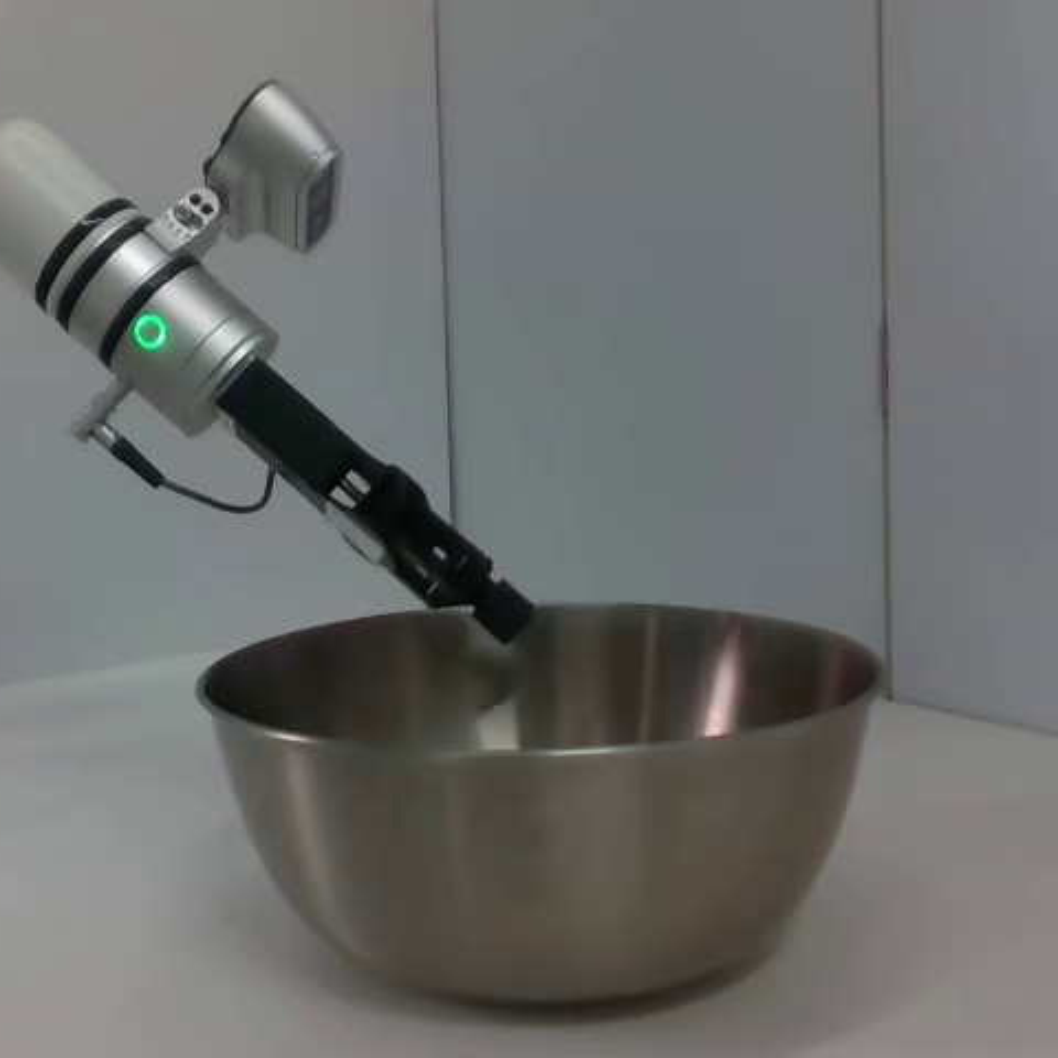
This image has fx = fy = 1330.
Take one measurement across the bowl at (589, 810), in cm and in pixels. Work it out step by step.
True span ≈ 18.1 cm
Edges: (239, 804), (847, 804)
Apparent span = 847 - 239 = 608 px
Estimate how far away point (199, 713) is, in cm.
77.9
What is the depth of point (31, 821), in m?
0.601
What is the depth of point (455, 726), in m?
0.538
